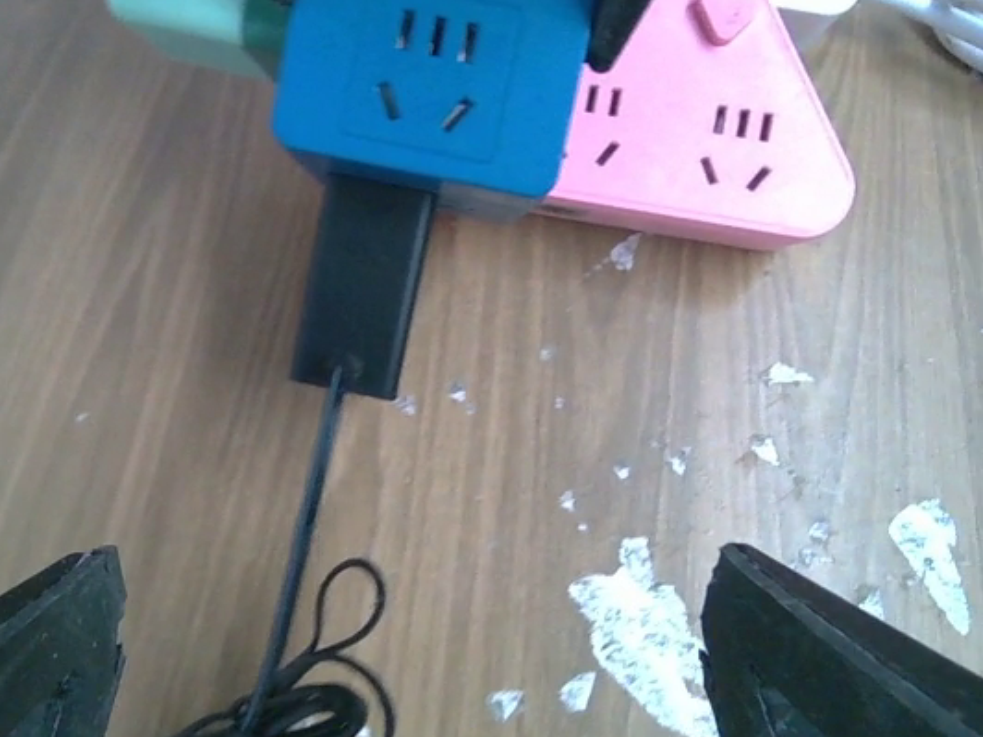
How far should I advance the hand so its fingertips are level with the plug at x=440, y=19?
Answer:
8.5 cm
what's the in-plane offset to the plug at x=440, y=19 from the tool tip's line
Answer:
Right: 0.6 cm, then up: 6.7 cm
